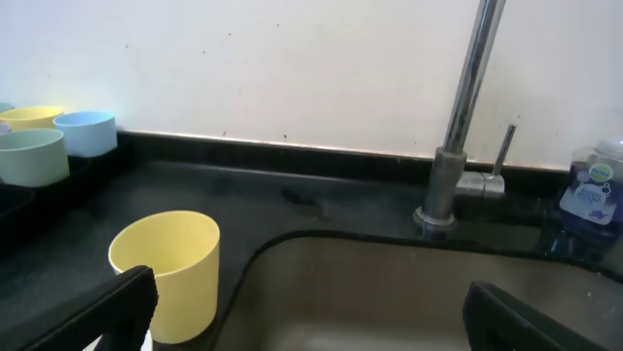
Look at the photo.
[request] What vertical direction in the picture is the yellow cup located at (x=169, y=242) from the faucet, up or down?
[reply] down
[request] left or right: which way does the faucet go to reach the yellow cup?
[reply] left
